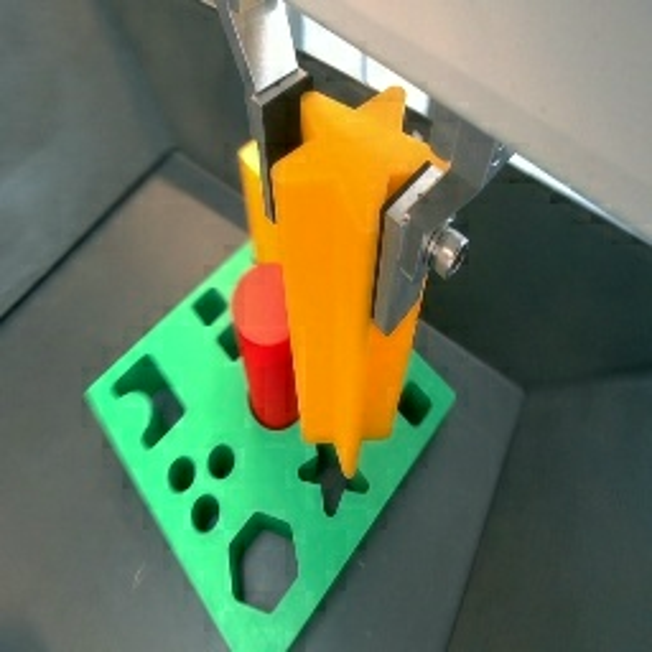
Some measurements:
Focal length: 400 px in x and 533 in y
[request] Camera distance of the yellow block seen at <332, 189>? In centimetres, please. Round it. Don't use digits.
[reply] thirteen centimetres
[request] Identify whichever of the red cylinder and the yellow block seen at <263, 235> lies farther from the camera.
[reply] the yellow block
